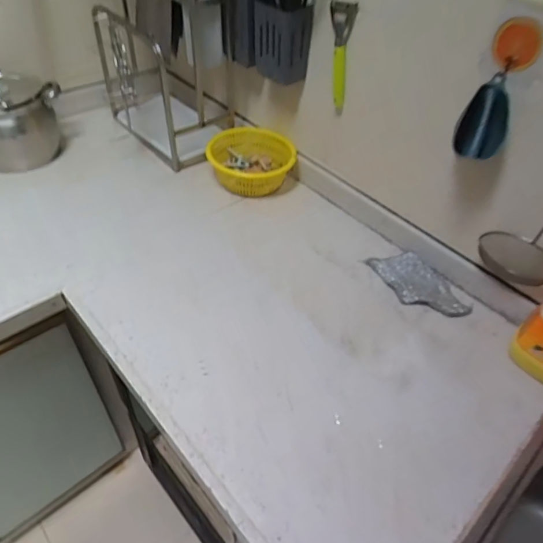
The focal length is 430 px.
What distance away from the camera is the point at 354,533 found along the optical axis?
0.49 metres

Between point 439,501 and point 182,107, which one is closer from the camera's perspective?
point 439,501

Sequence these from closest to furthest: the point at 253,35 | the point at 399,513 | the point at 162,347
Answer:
the point at 399,513
the point at 162,347
the point at 253,35

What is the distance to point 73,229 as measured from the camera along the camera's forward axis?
2.647ft

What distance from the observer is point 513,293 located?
27.61 inches

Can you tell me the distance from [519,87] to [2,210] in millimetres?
888

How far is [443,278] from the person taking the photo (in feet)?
2.51

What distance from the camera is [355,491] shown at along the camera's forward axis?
1.704ft

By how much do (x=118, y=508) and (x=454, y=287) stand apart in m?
1.02

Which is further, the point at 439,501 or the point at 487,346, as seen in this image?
the point at 487,346

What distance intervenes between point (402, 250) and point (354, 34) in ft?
1.25

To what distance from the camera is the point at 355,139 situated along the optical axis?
0.81 metres

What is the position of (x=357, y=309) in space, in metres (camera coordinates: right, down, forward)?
(0.139, 0.062, 0.695)

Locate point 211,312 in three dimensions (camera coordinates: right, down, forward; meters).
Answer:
(-0.094, 0.063, 0.673)

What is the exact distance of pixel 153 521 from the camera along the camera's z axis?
1132mm

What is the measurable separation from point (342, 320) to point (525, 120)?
41.9 cm

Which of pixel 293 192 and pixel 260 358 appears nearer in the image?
pixel 260 358

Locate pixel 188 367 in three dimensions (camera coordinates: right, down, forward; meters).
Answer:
(-0.118, 0.135, 0.610)

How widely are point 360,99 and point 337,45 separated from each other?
0.10 meters

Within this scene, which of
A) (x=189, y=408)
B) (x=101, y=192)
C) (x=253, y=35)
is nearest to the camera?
(x=189, y=408)

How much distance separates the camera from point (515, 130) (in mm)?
724

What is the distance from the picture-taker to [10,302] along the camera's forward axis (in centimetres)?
67.3

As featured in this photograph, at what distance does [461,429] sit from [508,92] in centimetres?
46.7
